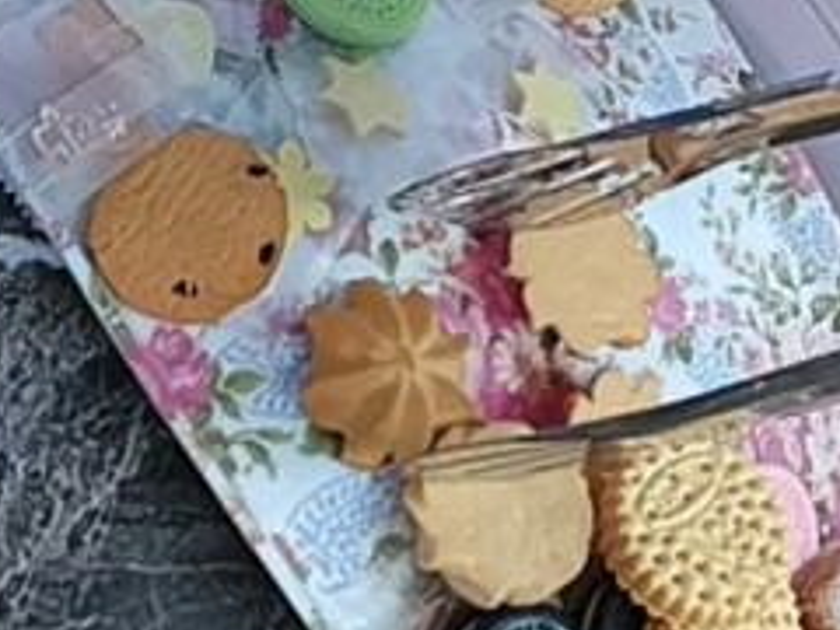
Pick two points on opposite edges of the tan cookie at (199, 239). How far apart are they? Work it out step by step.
Real size ≈ 3.6 cm
Opposite edges: (141, 161), (246, 301)
Size in the image = √((246 - 141)² + (301 - 161)²) = 175 px
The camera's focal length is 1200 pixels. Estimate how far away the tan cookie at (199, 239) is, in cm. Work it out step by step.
Depth = focal length × real size / size in the image = 1200 × 3.6 / 175 = 24.7 cm
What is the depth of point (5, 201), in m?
0.233
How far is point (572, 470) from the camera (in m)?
0.263
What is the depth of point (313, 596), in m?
0.247
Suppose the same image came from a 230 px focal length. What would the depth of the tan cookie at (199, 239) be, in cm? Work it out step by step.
Depth = focal length × real size / size in the image = 230 × 3.6 / 175 = 4.7 cm
